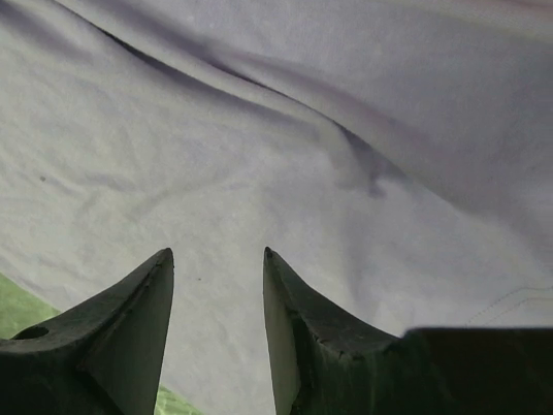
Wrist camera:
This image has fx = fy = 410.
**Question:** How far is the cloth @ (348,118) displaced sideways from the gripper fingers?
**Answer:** right by 0.054 metres

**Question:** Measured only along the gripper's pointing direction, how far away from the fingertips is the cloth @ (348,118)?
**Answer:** around 0.057 metres

